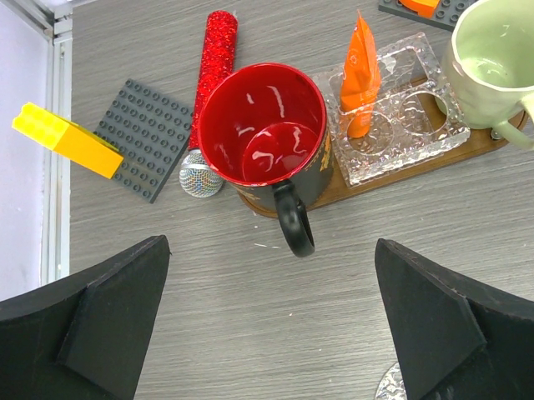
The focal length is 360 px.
Q: What's the approach-axis offset to the brown tray near (479,145) from the fingertips? (in centimeters)
A: approx. 18.7cm
Q: In the left-right direction, how far is the red glitter microphone near (202,182) from the fingers? (in centimeters)
A: 7.7cm to the left
Q: In 3D, how far are the fingertips from the red mug near (263,135)? (in centimeters)
A: approx. 25.1cm
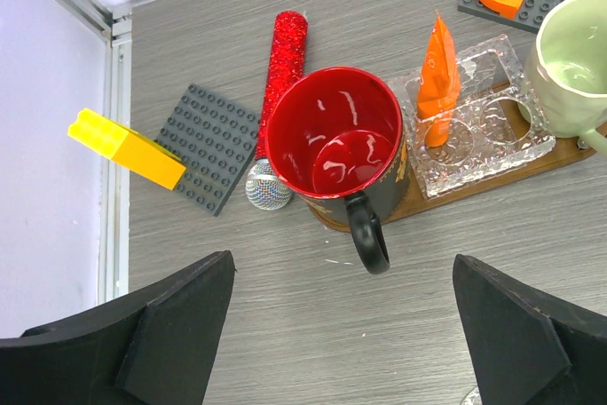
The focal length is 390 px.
Q: What's the approach-axis offset to the green mug near (598,57) from the fingertips? (in centimeters)
A: approx. 23.7cm
Q: In the left-right direction, how far is the red mug near (334,132) from the fingers? (in centimeters)
A: 1.0cm to the left
Q: In 3D, how far are the fingertips from the brown tray near (566,154)? (in centimeters)
A: approx. 29.7cm
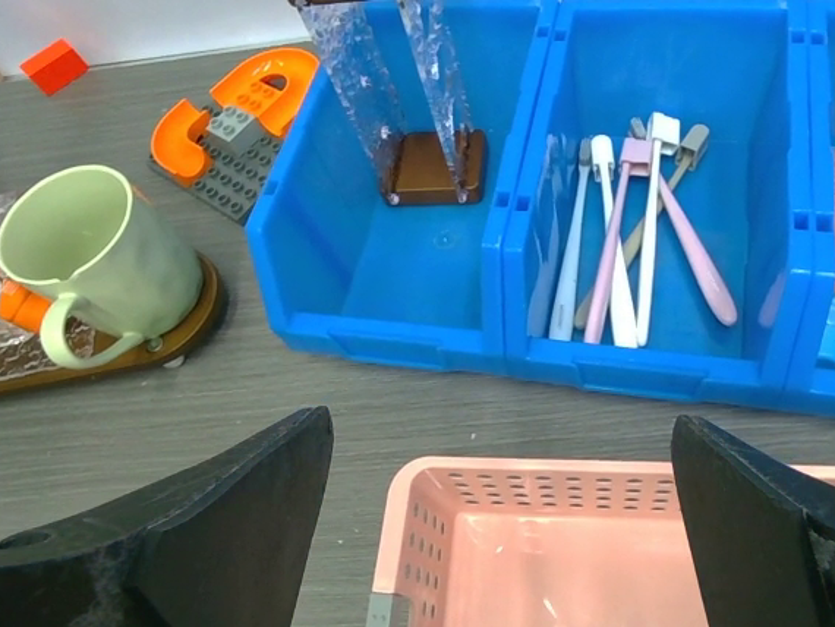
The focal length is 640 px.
Q: What's the approach-axis offset to the pink basket near (538,592) from the fingertips? (in centimeters)
A: approx. 4.0cm
Q: In the left-right direction, how far is the blue three-part plastic bin near (403,286) from the fingers? (in centimeters)
A: 7.4cm to the left
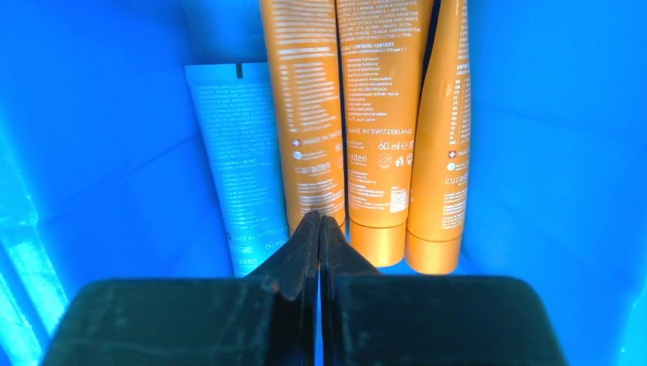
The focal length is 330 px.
Q: What's the approach-axis offset to the pale blue tube near (230,87) from the fingertips? (in centimeters)
A: approx. 4.3cm
Q: In the left-right direction, how far is the pale blue tube near (230,87) from the fingers? (in centimeters)
A: 3.9cm to the left
